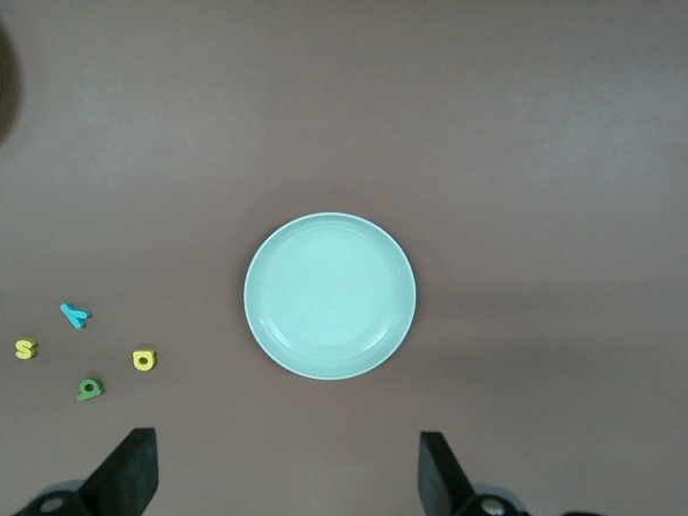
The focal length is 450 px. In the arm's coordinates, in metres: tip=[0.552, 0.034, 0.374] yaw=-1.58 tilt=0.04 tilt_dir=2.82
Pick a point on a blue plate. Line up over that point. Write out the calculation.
Blue plate: pixel (330, 288)
Going straight down, the gripper lands at: (313, 280)
Gap right in the picture ~ 0.020 m
Gap up in the picture ~ -0.010 m
Picture right, in the arm's axes = (cos(yaw), sin(yaw)) = (cos(-1.58), sin(-1.58)) = (-0.009, -1.000)
Picture up, in the arm's axes = (-sin(yaw), cos(yaw)) = (1.000, -0.009)
Move = gap right * picture right + gap up * picture up = 0.020 * (-0.009, -1.000) + (-0.010) * (1.000, -0.009) = (-0.010, -0.020) m
Target = tip + move = (0.552, 0.034) + (-0.010, -0.020) = (0.542, 0.014) m
Length of the move = sqrt((-0.010)**2 + (-0.020)**2) = 0.022 m
Already lined up (within 0.02 m)? 0.022 >= 0.02, so no
